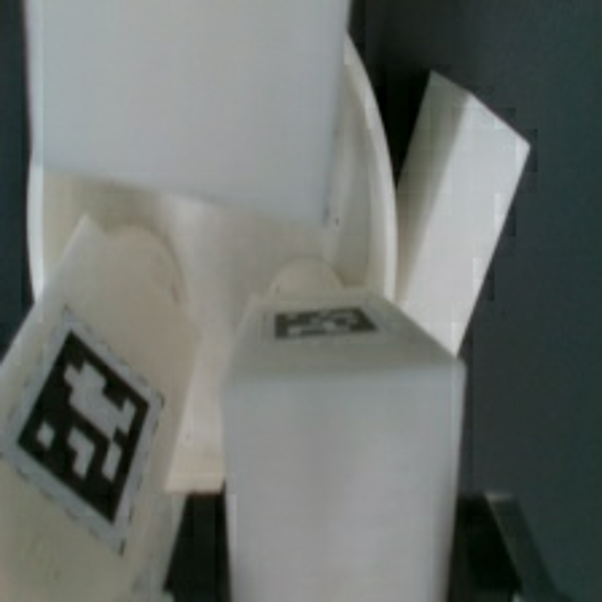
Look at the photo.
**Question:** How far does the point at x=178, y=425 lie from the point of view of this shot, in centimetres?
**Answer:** Approx. 10.5 cm.

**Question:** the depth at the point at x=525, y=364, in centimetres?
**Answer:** Approx. 16.7 cm.

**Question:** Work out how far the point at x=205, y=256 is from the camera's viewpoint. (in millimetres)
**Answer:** Approx. 141 mm.

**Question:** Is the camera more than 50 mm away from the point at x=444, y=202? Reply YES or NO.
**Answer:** YES.

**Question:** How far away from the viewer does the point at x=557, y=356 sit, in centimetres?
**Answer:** Approx. 16.7 cm.

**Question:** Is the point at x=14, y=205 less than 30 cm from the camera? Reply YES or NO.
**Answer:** YES.

